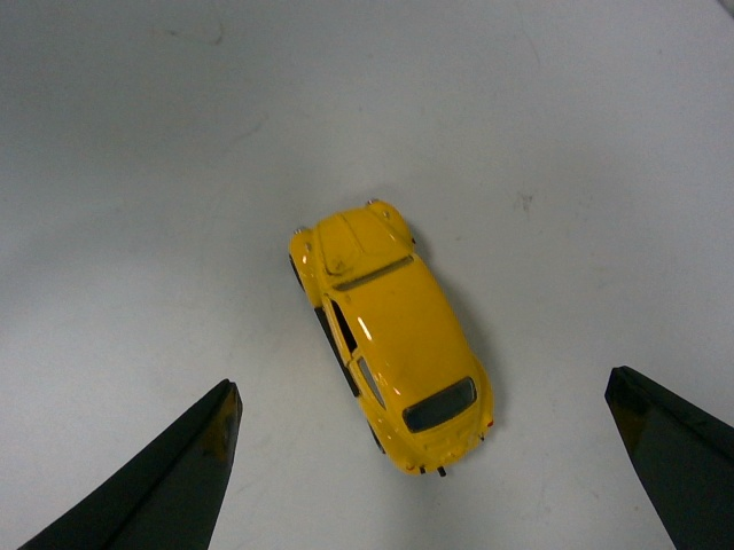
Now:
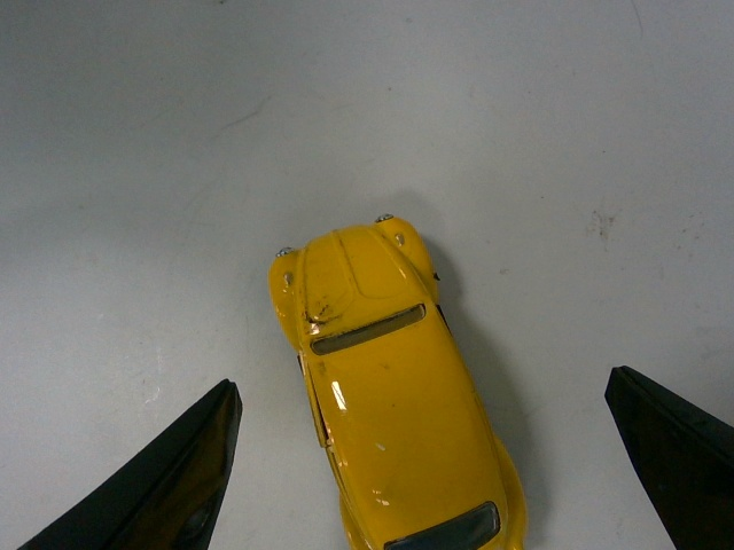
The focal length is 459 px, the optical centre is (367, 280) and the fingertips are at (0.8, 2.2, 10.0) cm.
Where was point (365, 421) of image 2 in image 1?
[382, 329]
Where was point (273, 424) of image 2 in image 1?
[299, 363]
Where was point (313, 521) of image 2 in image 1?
[338, 428]
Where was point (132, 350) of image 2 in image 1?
[177, 318]
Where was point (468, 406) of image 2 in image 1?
[450, 317]
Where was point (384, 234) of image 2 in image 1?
[375, 212]
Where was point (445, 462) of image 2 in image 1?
[438, 351]
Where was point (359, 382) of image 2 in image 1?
[375, 304]
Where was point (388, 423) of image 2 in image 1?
[398, 329]
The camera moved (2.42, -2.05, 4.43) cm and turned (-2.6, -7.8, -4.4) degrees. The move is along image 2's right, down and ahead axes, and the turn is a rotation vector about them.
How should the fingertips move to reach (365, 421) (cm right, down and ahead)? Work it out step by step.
In image 1: (382, 329)
Lens distortion: small
Without the rotation = (382, 329) rotated by (2.6, 7.8, 4.4) degrees = (442, 312)
Shift in y = 312 - 421 = -109 px
Pixels from centre = 312 - 280 = 32 px
Depth = (focal length × move down - pixels from centre × move ahead) / shift = (459 × (-2.05) - 32 × 4.43) / (-109) = (-940.95 - 141.76) / (-109) = -1082.71 / (-109) = 9.9 cm
Right of the camera = (x - centre x) × depth / focal length = (365 - 367) × 9.9 / 459 = 0.0 cm
Down from the camera = (y - centre y) × depth / focal length = (421 - 280) × 9.9 / 459 = 3.0 cm
From the fingertips = (right, down, depth) - fingertips = (0.0, 3.0, 9.9) - (0.8, 2.2, 10.0) = (-0.8, 0.8, -0.1) cm
Between the fingers? yes
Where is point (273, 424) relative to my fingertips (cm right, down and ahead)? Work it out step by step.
In image 1: (299, 363)
Lens distortion: small
Without the rotation = (299, 363) rotated by (2.6, 7.8, 4.4) degrees = (357, 338)
Shift in y = 338 - 424 = -86 px
Pixels from centre = 338 - 280 = 58 px
Depth = (focal length × move down - pixels from centre × move ahead) / shift = (459 × (-2.05) - 58 × 4.43) / (-86) = (-940.95 - 256.94) / (-86) = -1197.89 / (-86) = 13.9 cm
Right of the camera = (x - centre x) × depth / focal length = (273 - 367) × 13.9 / 459 = -2.8 cm
Down from the camera = (y - centre y) × depth / focal length = (424 - 280) × 13.9 / 459 = 4.4 cm
From the fingertips = (right, down, depth) - fingertips = (-2.8, 4.4, 13.9) - (0.8, 2.2, 10.0) = (-3.6, 2.2, 3.9) cm
Between the fingers? no
